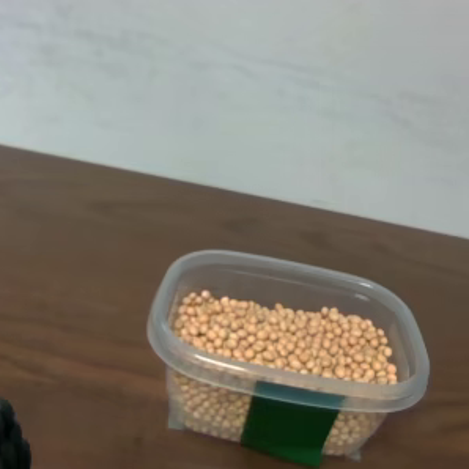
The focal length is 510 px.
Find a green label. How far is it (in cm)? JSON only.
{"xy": [288, 427], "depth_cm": 27.7}
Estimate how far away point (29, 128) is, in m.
0.588
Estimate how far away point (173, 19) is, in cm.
53.3
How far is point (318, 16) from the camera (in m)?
0.532
